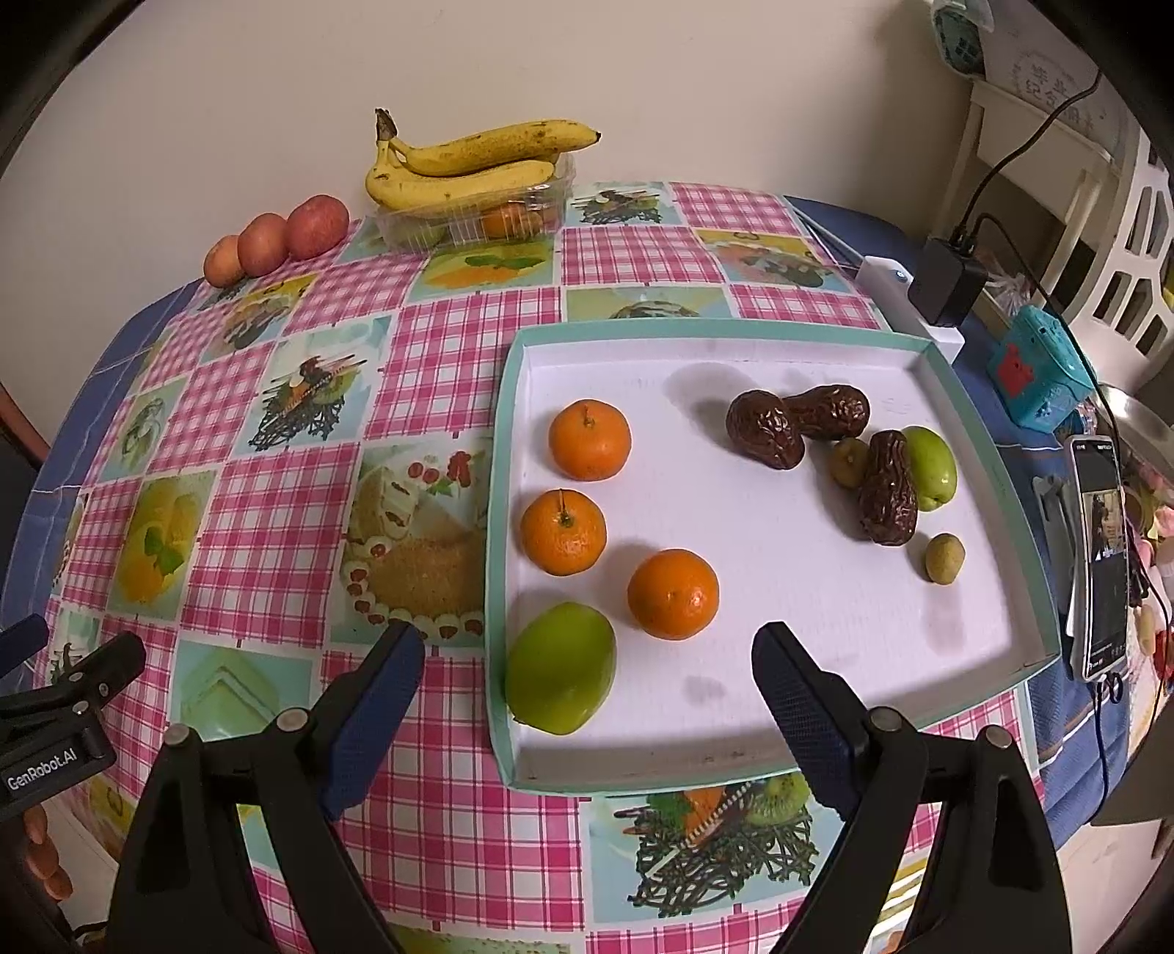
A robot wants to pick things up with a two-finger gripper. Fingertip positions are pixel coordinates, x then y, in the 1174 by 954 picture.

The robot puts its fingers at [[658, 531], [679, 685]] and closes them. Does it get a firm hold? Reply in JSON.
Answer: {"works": true}

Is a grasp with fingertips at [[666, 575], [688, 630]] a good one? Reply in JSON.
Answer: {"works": false, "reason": "too_narrow"}

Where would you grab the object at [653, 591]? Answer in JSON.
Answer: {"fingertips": [[607, 578], [732, 633]]}

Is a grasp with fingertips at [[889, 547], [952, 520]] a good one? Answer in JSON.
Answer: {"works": false, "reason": "slips"}

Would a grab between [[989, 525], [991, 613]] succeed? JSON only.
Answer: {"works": false, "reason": "misses"}

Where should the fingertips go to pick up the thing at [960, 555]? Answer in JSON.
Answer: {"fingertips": [[917, 526], [957, 600]]}

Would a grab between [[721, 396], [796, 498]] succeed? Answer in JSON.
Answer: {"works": true}

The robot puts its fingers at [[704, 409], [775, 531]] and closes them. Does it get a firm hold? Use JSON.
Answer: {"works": false, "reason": "slips"}

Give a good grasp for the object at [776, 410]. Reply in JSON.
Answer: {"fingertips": [[716, 387], [810, 507]]}

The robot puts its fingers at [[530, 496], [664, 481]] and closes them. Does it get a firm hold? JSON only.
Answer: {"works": false, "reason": "slips"}

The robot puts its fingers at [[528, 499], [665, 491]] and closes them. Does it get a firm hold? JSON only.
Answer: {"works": false, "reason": "slips"}

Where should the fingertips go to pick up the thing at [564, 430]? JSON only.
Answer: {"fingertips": [[531, 460], [653, 453]]}

